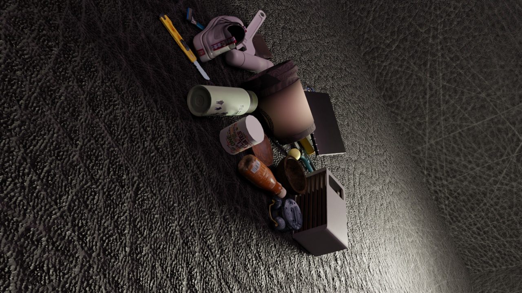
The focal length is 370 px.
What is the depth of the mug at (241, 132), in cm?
97.8
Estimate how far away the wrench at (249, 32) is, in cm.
130.6
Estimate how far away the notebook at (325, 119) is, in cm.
130.3
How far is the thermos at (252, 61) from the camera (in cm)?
121.0
